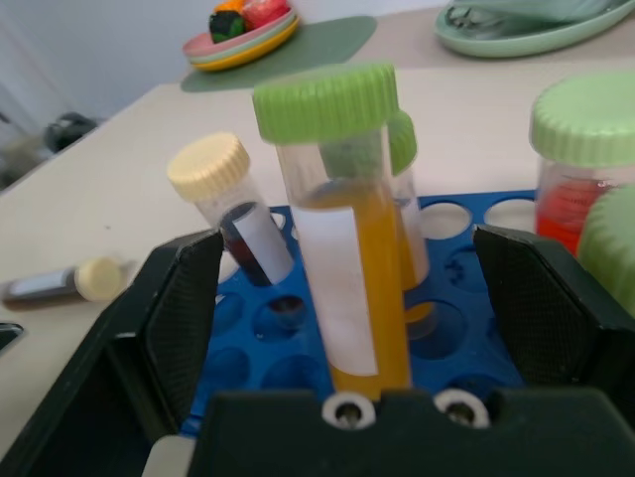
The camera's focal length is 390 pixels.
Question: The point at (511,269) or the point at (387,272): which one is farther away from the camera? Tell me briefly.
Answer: The point at (387,272), by depth.

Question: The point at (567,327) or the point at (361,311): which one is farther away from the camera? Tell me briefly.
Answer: The point at (361,311), by depth.

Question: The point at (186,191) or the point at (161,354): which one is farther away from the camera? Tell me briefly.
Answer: The point at (186,191), by depth.

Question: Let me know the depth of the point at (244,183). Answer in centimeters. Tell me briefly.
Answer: 16.8cm or so.

